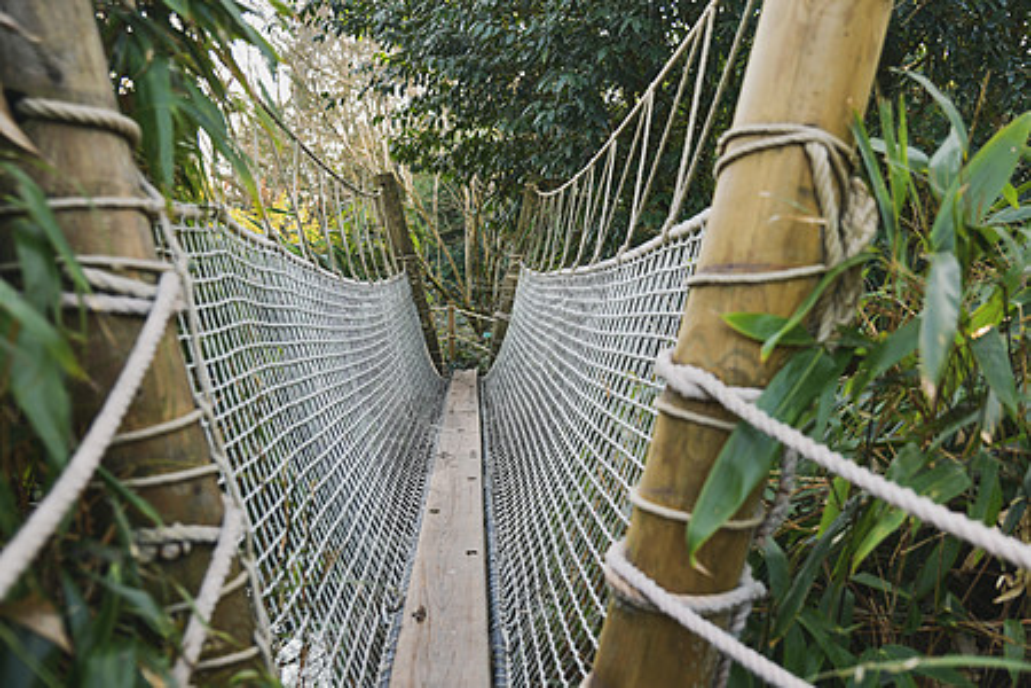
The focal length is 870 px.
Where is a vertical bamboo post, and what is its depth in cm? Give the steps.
Location: (408, 260)
Edges: (383, 175), (441, 372)
Span in pixels = √((441 − 383)² + (372 − 175)²) = 205 px
Actual span ≈ 114.0 cm
Distance from the camera = focal length × actual span / span in pixels = 870 × 114.0 / 205 = 483.8 cm
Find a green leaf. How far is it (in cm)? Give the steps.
Location: (757, 446)
Edges: (688, 551), (823, 352)
Span in pixels = √((823 − 688)² + (551 − 352)²) = 240 px
Actual span ≈ 24.0 cm
Distance from the camera = focal length × actual span / span in pixels = 870 × 24.0 / 240 = 87.0 cm
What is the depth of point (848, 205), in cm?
86.8
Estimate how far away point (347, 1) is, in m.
5.103
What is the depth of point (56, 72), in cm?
75.9
